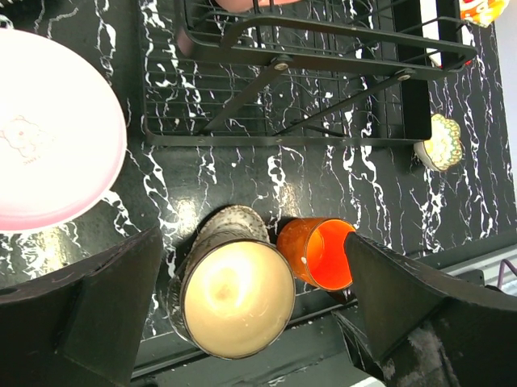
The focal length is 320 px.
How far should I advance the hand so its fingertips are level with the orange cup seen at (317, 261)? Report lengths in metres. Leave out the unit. 0.140
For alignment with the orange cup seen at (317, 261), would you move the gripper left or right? right
